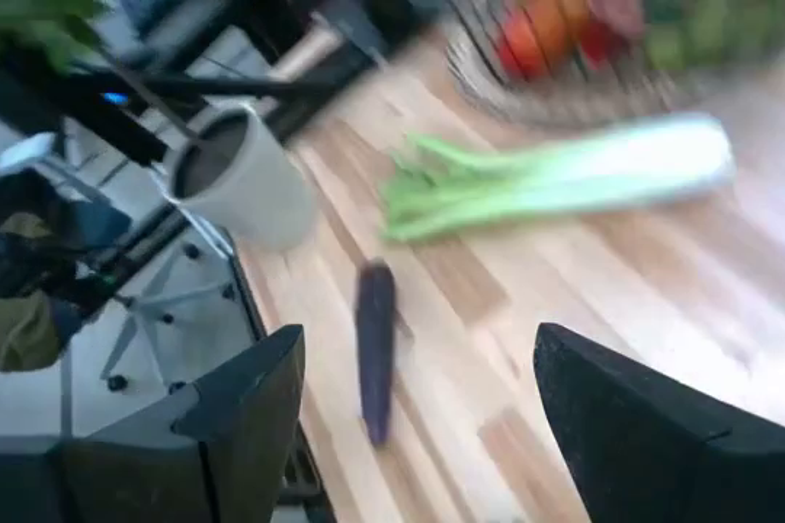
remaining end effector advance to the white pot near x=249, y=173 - 15 inches
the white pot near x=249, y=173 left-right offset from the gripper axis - 6 inches left
